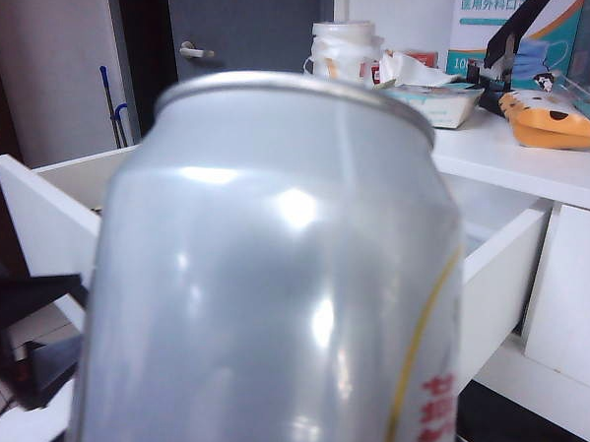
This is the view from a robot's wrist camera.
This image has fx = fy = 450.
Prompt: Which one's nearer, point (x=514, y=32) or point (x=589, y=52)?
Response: Point (x=514, y=32), I think.

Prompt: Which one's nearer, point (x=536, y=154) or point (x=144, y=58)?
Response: Point (x=536, y=154), I think.

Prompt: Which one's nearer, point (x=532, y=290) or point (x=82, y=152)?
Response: Point (x=532, y=290), I think.

